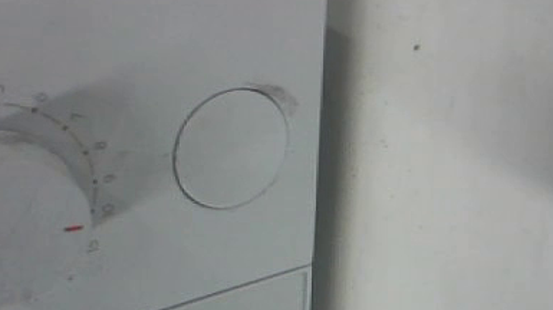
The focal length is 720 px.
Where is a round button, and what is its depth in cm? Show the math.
Position in the image: (230, 147)
Endpoints: (202, 205), (259, 91)
Size in pixels = sqrt((259 - 202)**2 + (205 - 91)**2) = 127 px
True size ~ 3.5 cm
Depth = focal length * true size / size in pixels = 720 * 3.5 / 127 = 19.8 cm
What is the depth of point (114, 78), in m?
0.169
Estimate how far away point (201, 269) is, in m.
0.207
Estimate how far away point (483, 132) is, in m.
0.173
